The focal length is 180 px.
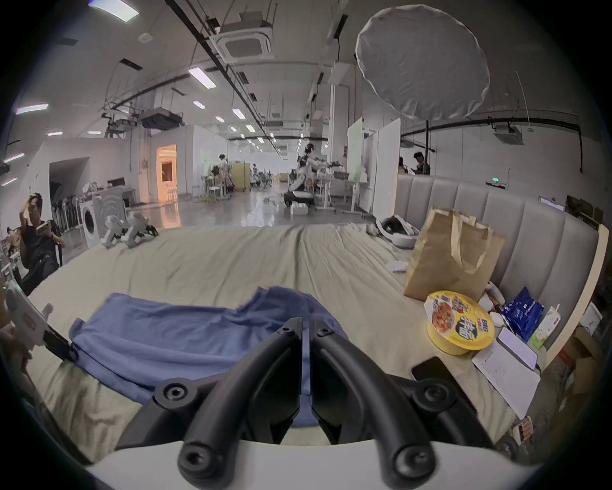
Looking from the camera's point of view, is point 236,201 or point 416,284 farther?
point 236,201

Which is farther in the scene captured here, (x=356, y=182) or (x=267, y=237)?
(x=356, y=182)

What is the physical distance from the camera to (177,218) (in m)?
3.447

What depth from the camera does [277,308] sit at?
0.354 metres

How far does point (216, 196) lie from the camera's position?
17.268 feet

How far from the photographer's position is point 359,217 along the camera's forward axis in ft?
11.671

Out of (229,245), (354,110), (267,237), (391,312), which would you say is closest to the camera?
(391,312)

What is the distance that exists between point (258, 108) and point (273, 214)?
565.8cm

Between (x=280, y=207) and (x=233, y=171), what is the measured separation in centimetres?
341.7

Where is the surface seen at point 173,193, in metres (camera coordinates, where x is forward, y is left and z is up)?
(5.649, 5.135, 2.007)

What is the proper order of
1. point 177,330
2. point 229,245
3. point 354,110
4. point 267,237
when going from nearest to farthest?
1. point 177,330
2. point 229,245
3. point 267,237
4. point 354,110

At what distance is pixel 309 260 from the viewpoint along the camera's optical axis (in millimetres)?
631

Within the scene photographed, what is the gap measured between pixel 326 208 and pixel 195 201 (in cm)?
438.0

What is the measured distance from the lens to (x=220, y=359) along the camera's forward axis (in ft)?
0.825

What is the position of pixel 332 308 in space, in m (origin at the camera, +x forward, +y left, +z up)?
(0.404, -0.063, -0.146)

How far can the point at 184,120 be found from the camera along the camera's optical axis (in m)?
5.022

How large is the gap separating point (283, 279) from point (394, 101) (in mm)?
1267

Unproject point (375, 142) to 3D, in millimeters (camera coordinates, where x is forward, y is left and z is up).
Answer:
(3087, -1380, 2066)

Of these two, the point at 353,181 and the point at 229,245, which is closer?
the point at 229,245

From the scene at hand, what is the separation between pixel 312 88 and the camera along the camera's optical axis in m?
4.989

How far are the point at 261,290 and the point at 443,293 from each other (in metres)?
0.432

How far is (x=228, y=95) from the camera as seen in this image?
191.72 inches

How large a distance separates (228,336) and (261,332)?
6.7cm
